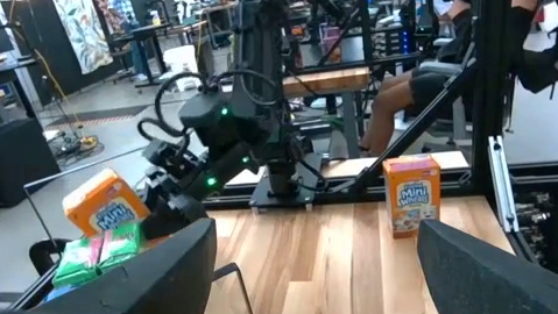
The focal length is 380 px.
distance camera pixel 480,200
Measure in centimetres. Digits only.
64.6
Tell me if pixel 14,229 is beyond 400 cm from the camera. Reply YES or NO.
NO.
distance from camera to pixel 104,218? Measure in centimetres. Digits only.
46.9
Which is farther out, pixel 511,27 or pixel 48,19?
pixel 48,19
